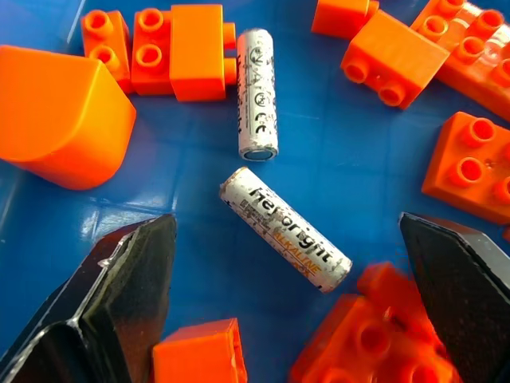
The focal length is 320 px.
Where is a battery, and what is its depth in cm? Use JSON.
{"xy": [291, 235], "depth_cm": 9.7}
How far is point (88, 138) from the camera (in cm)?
9.2
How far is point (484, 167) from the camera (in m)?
0.105
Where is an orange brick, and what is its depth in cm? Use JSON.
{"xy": [105, 32], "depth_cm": 11.4}
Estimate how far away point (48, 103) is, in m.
0.086
